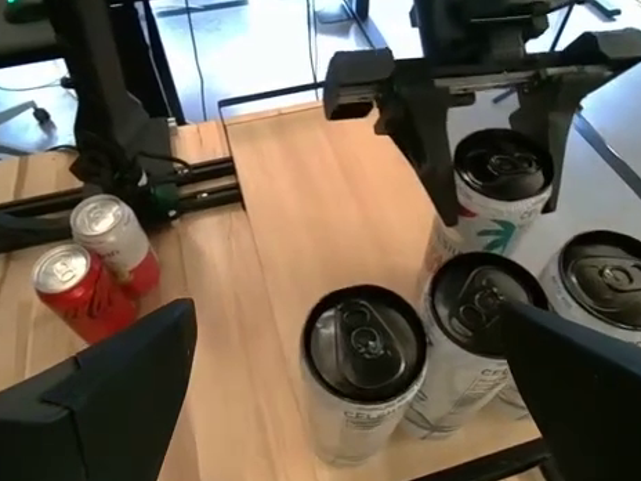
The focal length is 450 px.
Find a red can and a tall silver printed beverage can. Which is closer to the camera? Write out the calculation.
Red can: at (79, 290), depth: about 42.3 cm
Tall silver printed beverage can: at (361, 349), depth: about 19.0 cm
Comparison: 19.0 < 42.3
Answer: tall silver printed beverage can
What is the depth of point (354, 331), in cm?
19.4
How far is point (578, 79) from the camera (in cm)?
24.6
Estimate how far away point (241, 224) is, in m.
0.613
